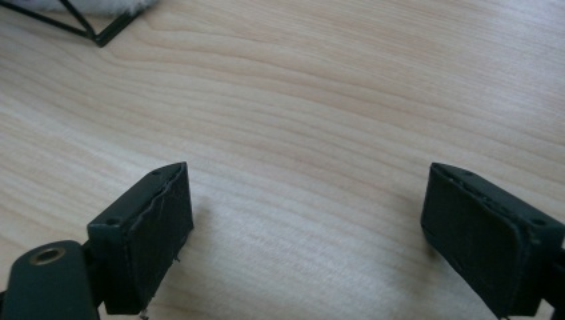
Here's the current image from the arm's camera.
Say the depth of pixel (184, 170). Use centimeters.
The depth is 8.3 centimeters.
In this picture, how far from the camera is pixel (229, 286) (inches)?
Maybe 3.6 inches.
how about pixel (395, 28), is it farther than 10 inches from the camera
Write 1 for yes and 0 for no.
0
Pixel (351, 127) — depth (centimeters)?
About 12.1 centimeters.
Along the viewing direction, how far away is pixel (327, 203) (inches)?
I'd say 4.1 inches.
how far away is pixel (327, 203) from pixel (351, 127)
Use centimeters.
They're about 3.6 centimeters apart.
